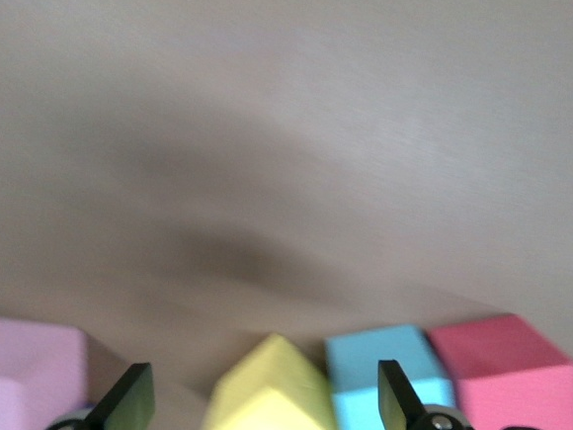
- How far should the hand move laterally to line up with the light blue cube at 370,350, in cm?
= 6.1 right
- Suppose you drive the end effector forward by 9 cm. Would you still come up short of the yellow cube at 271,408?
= no
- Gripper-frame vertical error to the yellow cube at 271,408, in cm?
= 4.4 down
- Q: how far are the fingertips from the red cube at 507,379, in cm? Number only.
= 13.2
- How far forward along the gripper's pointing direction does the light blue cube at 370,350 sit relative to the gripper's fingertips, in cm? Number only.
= 7.1
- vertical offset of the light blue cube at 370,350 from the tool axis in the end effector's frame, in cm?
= 2.6 down
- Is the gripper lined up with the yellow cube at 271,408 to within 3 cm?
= no
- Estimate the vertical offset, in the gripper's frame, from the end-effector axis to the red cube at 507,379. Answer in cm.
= 2.5 down
